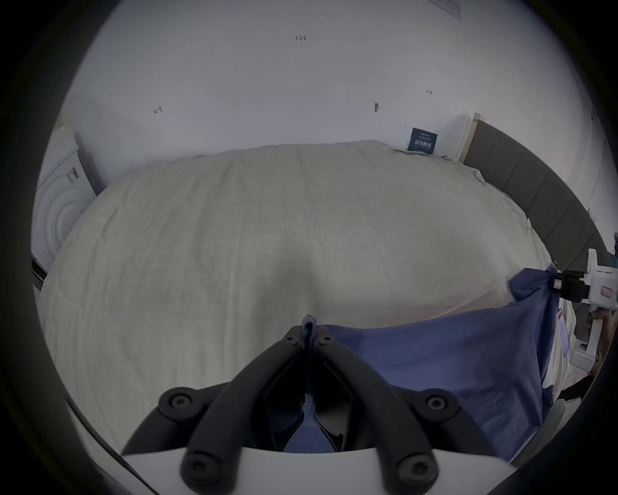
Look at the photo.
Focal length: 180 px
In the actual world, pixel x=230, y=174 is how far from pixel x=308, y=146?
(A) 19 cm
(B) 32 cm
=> B
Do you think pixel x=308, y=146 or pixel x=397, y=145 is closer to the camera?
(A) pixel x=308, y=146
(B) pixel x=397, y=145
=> A
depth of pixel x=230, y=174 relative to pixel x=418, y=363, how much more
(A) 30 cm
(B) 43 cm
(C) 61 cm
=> A
